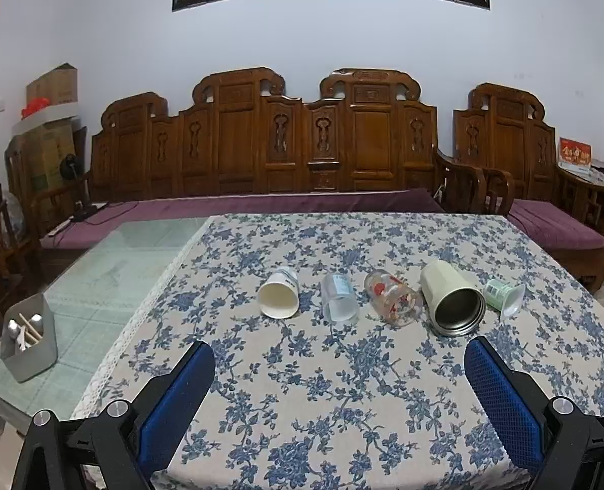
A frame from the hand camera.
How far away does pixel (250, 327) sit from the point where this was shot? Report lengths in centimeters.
49.9 cm
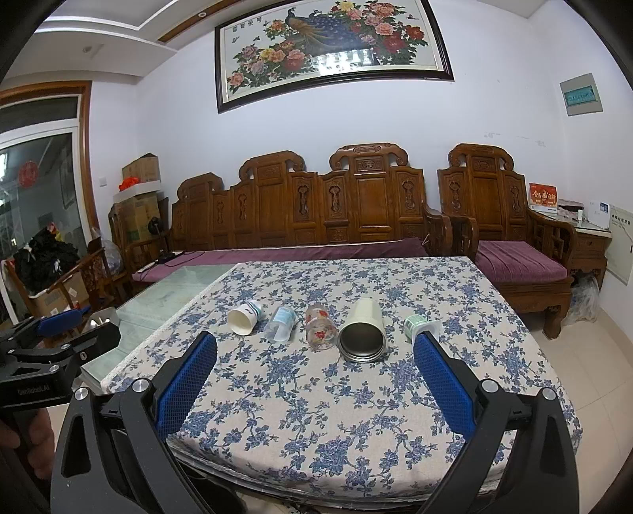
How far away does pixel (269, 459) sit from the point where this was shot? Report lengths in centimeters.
25.6 cm
